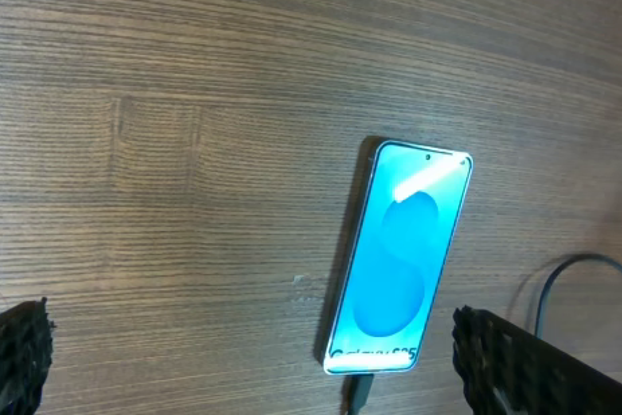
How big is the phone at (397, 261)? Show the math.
Real size ≈ 14.4 cm
Opposite edges: (372, 372), (424, 147)
Size in pixels = sqrt((424 - 372)^2 + (372 - 147)^2) = 231 px
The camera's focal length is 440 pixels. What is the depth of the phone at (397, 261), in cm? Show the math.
Depth = focal length * real size / size in pixels = 440 * 14.4 / 231 = 27.4 cm
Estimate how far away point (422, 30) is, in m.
0.241
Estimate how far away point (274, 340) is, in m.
0.253
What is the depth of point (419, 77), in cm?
24.7
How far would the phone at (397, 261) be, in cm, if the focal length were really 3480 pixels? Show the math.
Depth = focal length * real size / size in pixels = 3480 * 14.4 / 231 = 216.9 cm
